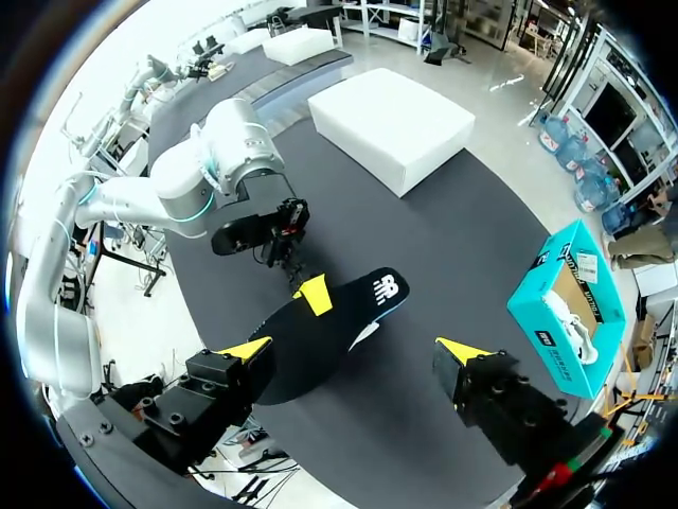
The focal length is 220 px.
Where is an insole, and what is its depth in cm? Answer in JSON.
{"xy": [323, 334], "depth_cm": 22.2}
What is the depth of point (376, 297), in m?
0.279
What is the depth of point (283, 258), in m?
0.256
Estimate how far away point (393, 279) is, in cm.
31.4
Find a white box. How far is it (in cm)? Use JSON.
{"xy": [392, 117], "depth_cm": 46.2}
